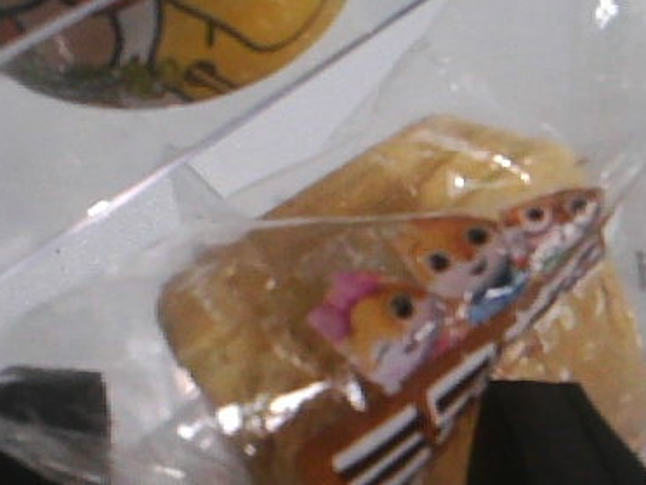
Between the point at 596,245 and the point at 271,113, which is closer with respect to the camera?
the point at 596,245

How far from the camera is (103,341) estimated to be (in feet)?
0.933

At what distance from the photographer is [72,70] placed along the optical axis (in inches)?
4.41

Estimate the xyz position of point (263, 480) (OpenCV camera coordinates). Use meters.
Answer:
(-0.008, 0.031, 0.110)

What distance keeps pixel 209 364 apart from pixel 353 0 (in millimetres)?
63

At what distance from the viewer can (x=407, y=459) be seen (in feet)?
0.363

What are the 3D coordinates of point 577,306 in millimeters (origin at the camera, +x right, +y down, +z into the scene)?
(40, 10, 136)

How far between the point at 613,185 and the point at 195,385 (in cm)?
7.9

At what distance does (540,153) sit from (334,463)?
0.219ft

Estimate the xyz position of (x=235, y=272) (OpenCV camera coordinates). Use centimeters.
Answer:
(-1.2, 0.4, 12.1)

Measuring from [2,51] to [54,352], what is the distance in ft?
0.633

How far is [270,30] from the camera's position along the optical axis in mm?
114

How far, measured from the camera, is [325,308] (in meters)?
0.111

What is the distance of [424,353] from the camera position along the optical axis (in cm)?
10.9

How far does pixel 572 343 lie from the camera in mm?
135

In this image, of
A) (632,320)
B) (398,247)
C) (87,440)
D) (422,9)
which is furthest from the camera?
(422,9)

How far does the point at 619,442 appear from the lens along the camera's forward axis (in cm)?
9.7

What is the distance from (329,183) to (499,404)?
0.172 feet

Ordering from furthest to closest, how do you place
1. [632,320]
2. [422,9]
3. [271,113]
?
[422,9]
[271,113]
[632,320]

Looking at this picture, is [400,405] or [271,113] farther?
[271,113]

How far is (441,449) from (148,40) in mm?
65

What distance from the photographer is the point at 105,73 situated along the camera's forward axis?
0.112 metres

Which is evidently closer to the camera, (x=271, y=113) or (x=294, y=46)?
(x=294, y=46)
